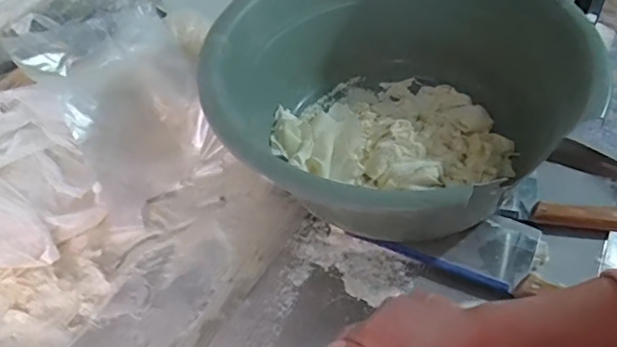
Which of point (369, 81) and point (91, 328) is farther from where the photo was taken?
point (369, 81)

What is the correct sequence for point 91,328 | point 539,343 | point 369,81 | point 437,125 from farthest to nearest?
point 369,81
point 437,125
point 91,328
point 539,343

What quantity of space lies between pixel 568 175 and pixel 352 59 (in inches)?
14.31

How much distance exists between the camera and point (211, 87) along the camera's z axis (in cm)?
59.2

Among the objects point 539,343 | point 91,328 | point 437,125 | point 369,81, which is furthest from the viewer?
point 369,81

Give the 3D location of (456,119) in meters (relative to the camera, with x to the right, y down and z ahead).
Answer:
(0.207, -0.076, 0.742)

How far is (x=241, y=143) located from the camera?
1.787 feet

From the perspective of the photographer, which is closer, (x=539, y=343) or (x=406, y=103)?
(x=539, y=343)

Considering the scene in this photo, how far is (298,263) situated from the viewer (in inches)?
26.13

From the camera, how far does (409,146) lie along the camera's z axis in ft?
2.31

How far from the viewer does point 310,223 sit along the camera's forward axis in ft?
2.28

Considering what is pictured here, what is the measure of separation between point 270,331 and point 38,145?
35.6 centimetres

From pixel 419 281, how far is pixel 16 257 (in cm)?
45.6

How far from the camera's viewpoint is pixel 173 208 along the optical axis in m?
0.76

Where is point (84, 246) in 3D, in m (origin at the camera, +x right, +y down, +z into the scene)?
(-0.267, 0.086, 0.710)

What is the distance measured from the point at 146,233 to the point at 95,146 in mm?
126

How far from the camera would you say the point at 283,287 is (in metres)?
0.64

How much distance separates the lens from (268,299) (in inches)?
24.79

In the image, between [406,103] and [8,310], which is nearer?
[8,310]

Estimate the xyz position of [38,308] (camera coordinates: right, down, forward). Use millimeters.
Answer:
(-295, 147, 662)

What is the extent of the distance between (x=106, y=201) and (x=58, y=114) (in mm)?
116

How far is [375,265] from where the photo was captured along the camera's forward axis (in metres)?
0.65

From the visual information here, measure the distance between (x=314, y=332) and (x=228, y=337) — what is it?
9.0cm
